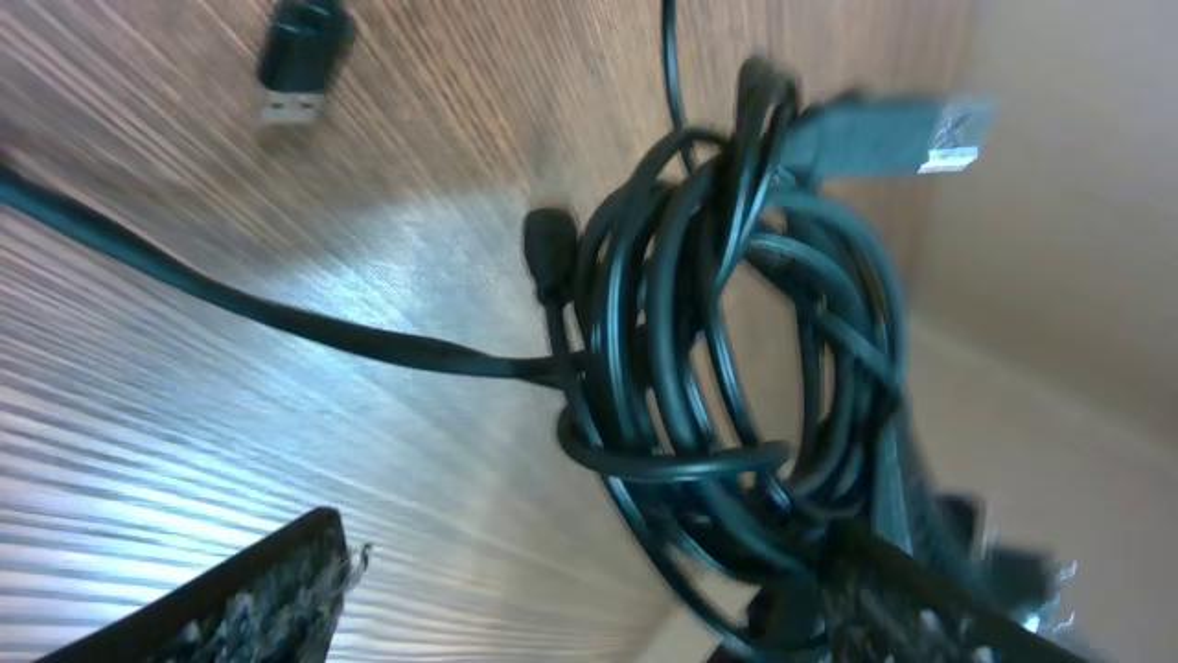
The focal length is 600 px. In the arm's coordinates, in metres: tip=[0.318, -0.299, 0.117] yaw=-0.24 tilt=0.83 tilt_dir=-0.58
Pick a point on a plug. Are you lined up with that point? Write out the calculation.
Plug: at (313, 28)
Where the gripper would land if lowered straight down: (255, 244)
Error right in the image ≈ 0.030 m
Error up in the image ≈ 0.051 m
Image right, in the arm's axes = (cos(yaw), sin(yaw)) = (cos(-0.24), sin(-0.24)) = (0.971, -0.238)
Image up, in the arm's axes = (-sin(yaw), cos(yaw)) = (0.238, 0.971)
Move = error right * image right + error up * image up = 0.030 * (0.971, -0.238) + 0.051 * (0.238, 0.971) = (0.041, 0.042) m
Target = tip + move = (0.318, -0.299) + (0.041, 0.042) = (0.359, -0.257) m
Distance to move = sqrt(0.041^2 + 0.042^2) = 0.059 m
Lined up (within 0.02 m)? 0.059 >= 0.02, so no
